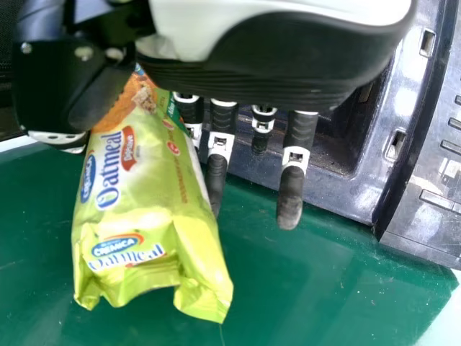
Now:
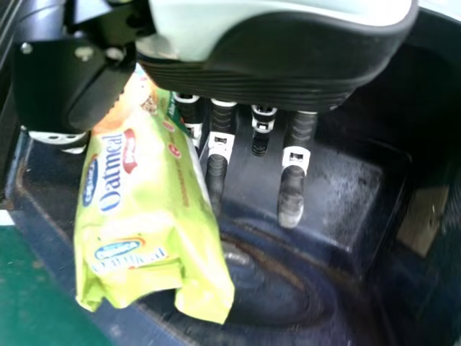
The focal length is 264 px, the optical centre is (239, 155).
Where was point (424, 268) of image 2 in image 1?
[365, 106]
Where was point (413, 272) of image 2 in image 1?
[361, 113]
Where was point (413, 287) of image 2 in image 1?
[361, 119]
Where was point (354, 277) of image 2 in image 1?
[334, 137]
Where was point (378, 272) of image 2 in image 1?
[348, 127]
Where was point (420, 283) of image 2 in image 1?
[363, 115]
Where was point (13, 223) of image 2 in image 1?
hidden
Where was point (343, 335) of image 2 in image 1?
[323, 151]
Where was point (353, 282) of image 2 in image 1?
[333, 139]
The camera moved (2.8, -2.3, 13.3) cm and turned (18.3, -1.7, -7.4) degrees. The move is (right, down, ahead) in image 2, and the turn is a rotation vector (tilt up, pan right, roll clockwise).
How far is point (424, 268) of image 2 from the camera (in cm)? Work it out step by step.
Match in image 1: (365, 106)
Lens distortion: too large to triangulate
Depth by eye: about 13.6 cm
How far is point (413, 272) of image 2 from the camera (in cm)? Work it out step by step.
Match in image 1: (361, 113)
Lens distortion: too large to triangulate
Depth by eye: about 15.2 cm
